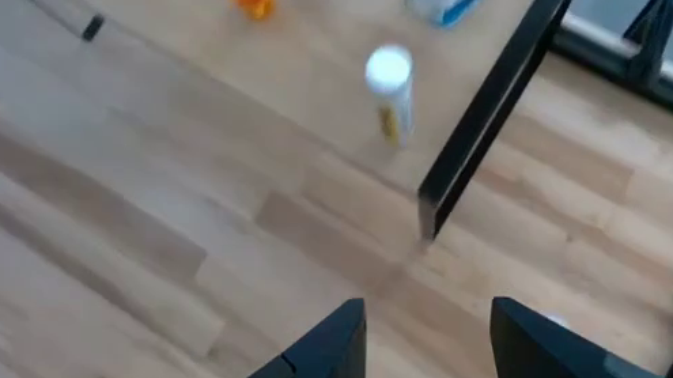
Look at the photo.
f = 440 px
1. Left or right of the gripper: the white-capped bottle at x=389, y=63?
left
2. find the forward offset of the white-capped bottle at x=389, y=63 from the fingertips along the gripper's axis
approximately 0.101 meters
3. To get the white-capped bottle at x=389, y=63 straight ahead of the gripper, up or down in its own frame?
up
